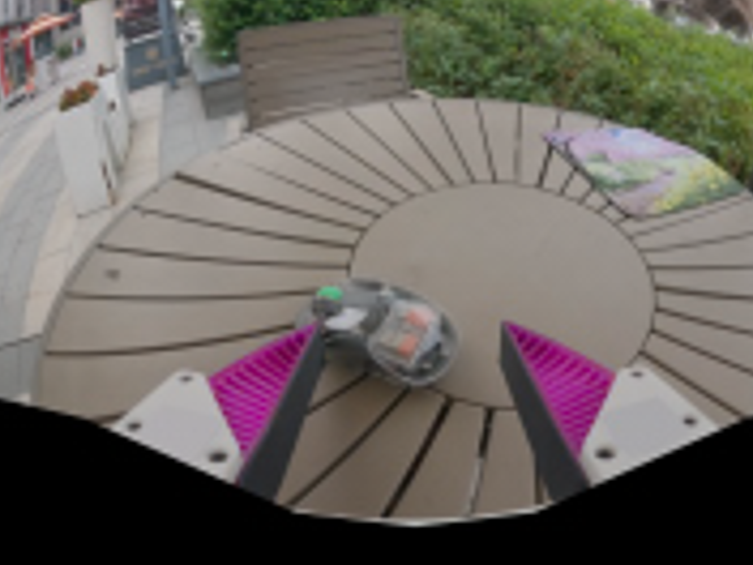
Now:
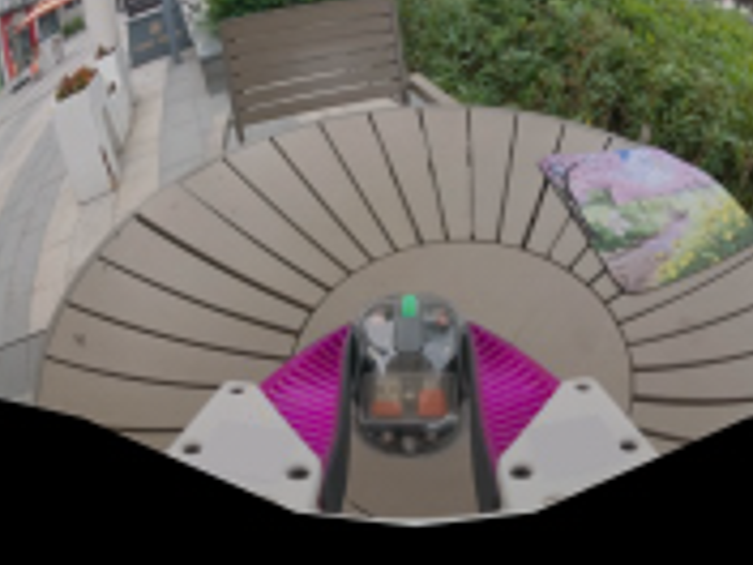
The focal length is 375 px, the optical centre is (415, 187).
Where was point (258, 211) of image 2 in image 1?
[298, 166]
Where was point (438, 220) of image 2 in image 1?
[463, 169]
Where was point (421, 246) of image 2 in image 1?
[451, 186]
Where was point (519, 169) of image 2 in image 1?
[526, 138]
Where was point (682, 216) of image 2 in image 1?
[670, 172]
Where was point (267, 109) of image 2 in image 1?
[279, 116]
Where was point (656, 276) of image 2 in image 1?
[654, 207]
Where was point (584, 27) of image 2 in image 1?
[571, 52]
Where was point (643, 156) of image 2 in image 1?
[631, 134]
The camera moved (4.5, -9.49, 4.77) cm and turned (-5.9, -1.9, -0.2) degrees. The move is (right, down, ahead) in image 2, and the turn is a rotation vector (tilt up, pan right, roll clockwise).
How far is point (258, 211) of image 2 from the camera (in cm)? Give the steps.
In image 1: (298, 166)
Lens distortion: too large to triangulate
Estimated depth ≈ 37.6 cm
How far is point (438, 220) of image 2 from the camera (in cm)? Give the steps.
In image 1: (463, 169)
Lens distortion: small
With the camera's turn undone = (463, 169) rotated by (5.9, 1.9, 0.2) degrees = (476, 130)
Disparity in y = 130 - 220 = -90 px
Pixels from centre = 130 - 187 = -57 px
Depth = (focal length * move down - pixels from centre * move ahead) / disparity = (375 * (-9.49) - (-57) * 4.77) / (-90) = (-3558.75 - (-271.89)) / (-90) = -3286.86 / (-90) = 36.5 cm
